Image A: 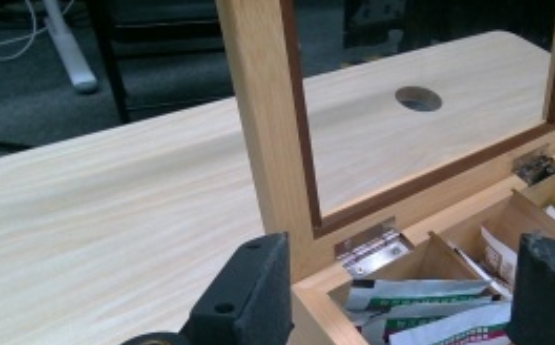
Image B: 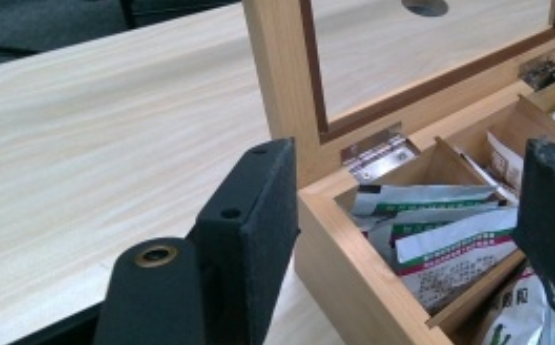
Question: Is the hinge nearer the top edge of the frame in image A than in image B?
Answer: No.

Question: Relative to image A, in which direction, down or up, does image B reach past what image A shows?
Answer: Down.

